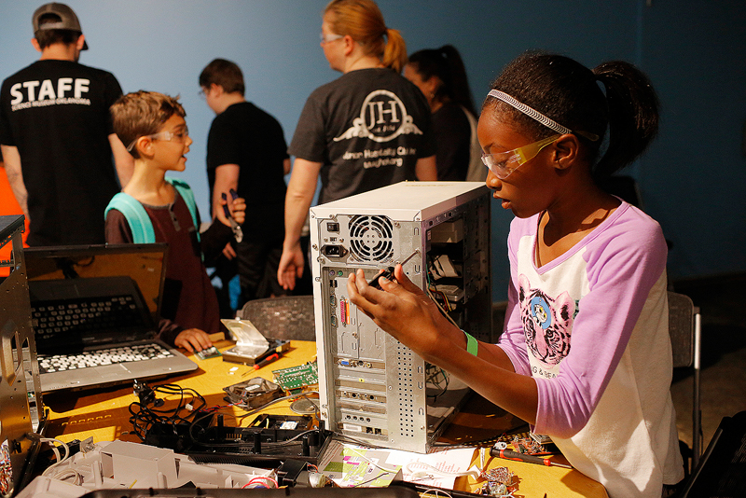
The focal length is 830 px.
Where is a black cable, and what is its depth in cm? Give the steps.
Location: (163, 414)
Edge pixels: (130, 421), (201, 395)
Span in the image = sqrt((201 - 130)**2 + (421 - 395)**2) = 76 px
Real span ~ 14.6 cm
Depth = focal length * real span / span in the image = 830 * 14.6 / 76 = 159.4 cm
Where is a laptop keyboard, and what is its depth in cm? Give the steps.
Location: (102, 357)
Edge pixels: (39, 365), (168, 350)
Span in the image = sqrt((168 - 39)**2 + (365 - 350)**2) = 130 px
Real span ~ 28.5 cm
Depth = focal length * real span / span in the image = 830 * 28.5 / 130 = 182.0 cm
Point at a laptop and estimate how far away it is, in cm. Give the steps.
Location: (100, 314)
Edge pixels: (53, 247), (141, 378)
Span in the image = sqrt((141 - 53)**2 + (378 - 247)**2) = 158 px
Real span ~ 34.4 cm
Depth = focal length * real span / span in the image = 830 * 34.4 / 158 = 180.7 cm
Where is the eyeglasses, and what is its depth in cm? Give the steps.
Location: (514, 158)
Edge pixels: (489, 168), (560, 135)
Span in the image = sqrt((560 - 489)**2 + (168 - 135)**2) = 78 px
Real span ~ 12.9 cm
Depth = focal length * real span / span in the image = 830 * 12.9 / 78 = 137.3 cm
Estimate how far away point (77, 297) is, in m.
1.797
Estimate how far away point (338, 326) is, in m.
1.475
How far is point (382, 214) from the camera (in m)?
1.404
